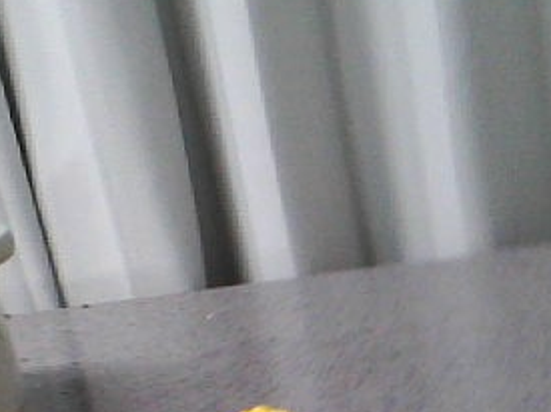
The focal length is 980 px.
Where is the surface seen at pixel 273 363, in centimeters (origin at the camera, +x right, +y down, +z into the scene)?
(-0.1, 8.8, 54.6)

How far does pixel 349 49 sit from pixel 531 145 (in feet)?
0.468

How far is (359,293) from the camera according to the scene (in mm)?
652

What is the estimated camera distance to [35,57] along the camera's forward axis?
72.1cm

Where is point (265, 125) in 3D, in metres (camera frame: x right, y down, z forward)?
(-0.007, -0.057, 0.698)

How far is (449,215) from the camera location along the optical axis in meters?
0.699

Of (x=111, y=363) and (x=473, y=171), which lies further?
(x=473, y=171)

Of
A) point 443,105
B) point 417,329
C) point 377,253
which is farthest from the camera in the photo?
point 377,253

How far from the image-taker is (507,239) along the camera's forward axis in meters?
0.707

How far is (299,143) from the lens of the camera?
2.319 ft

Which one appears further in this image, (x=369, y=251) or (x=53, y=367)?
(x=369, y=251)

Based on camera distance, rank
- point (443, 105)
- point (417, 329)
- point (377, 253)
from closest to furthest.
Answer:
point (417, 329) < point (443, 105) < point (377, 253)

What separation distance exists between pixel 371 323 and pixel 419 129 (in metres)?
0.168

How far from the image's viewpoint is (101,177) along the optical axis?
28.49 inches

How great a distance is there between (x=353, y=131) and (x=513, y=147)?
0.111 m

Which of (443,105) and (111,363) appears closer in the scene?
(111,363)

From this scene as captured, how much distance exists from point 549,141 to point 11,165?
39.2 centimetres

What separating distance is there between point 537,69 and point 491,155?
66 mm

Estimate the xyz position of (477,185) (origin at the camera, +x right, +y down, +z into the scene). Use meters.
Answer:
(0.138, -0.014, 0.690)

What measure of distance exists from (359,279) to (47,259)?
245 mm

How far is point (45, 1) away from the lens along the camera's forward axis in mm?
705

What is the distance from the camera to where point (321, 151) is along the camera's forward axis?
716 millimetres

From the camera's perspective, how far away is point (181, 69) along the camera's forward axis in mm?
735
